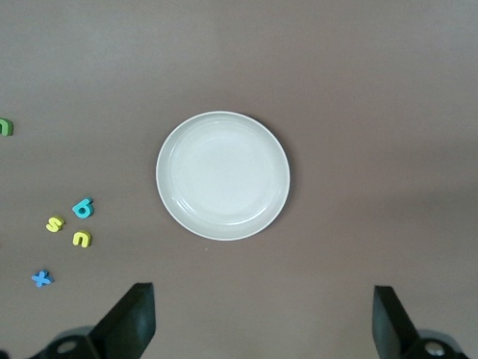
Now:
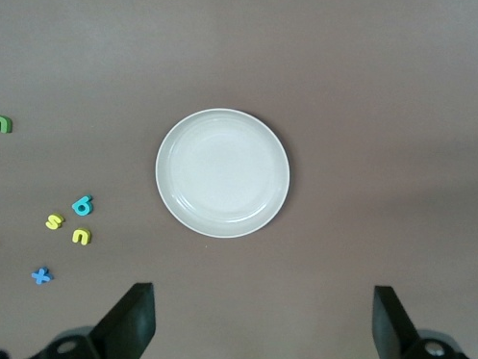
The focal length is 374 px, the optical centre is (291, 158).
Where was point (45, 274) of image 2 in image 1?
[45, 277]
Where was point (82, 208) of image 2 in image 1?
[82, 210]
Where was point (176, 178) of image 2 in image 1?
[176, 181]
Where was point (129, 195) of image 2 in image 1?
[129, 198]
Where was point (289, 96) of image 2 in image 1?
[289, 99]
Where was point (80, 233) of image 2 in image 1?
[80, 235]
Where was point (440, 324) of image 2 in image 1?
[441, 327]
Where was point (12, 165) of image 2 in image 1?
[13, 167]
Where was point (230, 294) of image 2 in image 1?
[230, 296]
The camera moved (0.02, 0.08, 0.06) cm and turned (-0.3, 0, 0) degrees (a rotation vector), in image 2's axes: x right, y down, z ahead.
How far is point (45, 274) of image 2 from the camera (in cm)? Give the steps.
In image 1: (45, 277)
Lens distortion: small
Corrected for the turn = (45, 277) rotated by (0.3, 0, 0) degrees = (45, 275)
Disparity in y = 275 - 274 = 1 px, too small to triangulate
Depth by eye ≈ 60.8 cm
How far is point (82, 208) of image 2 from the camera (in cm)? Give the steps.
In image 1: (82, 210)
Lens distortion: small
Corrected for the turn = (82, 210) rotated by (0.3, 0, 0) degrees = (82, 208)
Disparity in x = 82 - 82 = 0 px, too small to triangulate
Depth by eye ≈ 58.8 cm
